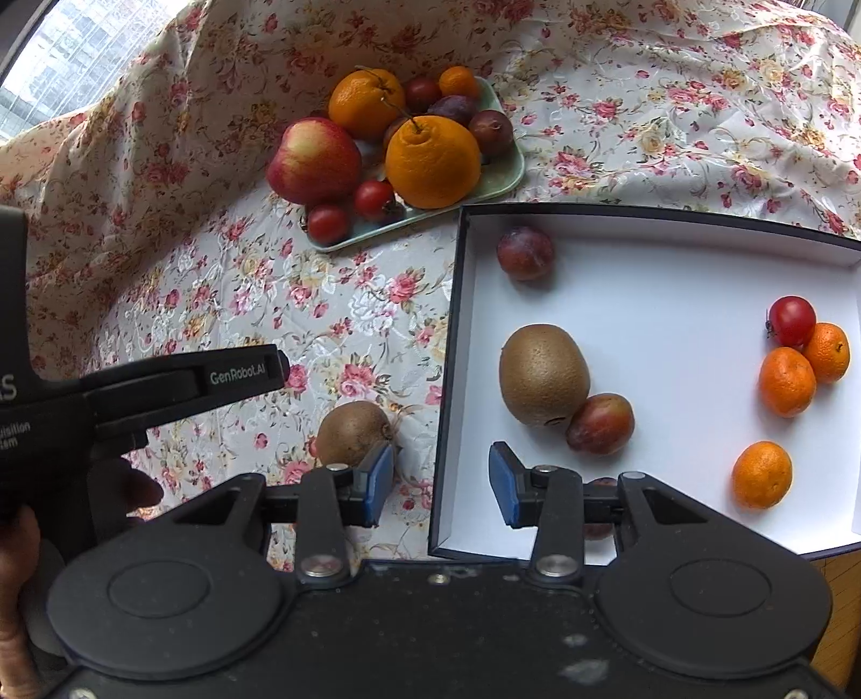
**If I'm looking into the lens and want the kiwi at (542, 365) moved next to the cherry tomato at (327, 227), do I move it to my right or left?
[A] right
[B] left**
[A]

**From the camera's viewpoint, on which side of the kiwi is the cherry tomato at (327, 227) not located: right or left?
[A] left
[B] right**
[B]

